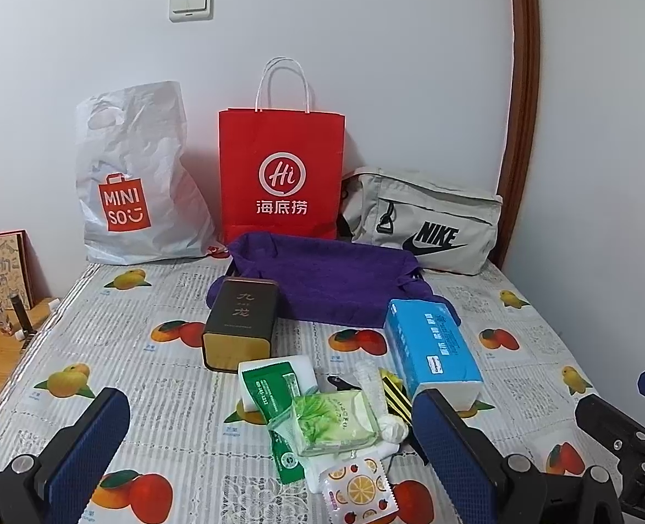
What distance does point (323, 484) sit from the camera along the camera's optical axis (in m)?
0.253

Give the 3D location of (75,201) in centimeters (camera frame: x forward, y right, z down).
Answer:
(63.6, -57.5, -16.1)

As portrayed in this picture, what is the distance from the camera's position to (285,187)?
623 millimetres

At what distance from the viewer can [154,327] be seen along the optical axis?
1.404ft

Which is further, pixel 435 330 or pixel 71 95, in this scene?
pixel 71 95

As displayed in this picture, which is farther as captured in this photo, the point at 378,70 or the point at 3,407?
the point at 378,70

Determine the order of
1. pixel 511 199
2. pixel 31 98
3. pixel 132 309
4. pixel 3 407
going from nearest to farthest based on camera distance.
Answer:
pixel 3 407
pixel 132 309
pixel 31 98
pixel 511 199

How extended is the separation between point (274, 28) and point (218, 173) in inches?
13.61

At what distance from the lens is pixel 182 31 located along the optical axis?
1.762 feet

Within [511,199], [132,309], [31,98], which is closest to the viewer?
[132,309]

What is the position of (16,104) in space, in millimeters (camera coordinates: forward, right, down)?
(486, -693, -409)

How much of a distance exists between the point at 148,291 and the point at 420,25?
0.808 meters

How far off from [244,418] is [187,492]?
105mm

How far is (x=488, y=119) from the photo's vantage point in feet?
2.478

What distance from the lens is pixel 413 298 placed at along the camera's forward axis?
55.1 cm

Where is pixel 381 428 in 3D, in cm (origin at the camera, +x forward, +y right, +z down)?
(28.8, 6.0, 15.4)

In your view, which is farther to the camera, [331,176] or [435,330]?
[331,176]

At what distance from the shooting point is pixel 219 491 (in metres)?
0.243

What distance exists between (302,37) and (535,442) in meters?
0.802

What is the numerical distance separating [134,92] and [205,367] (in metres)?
0.416

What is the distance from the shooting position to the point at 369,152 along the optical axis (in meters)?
0.746

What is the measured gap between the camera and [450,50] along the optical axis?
0.660 meters

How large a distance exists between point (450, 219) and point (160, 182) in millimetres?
547
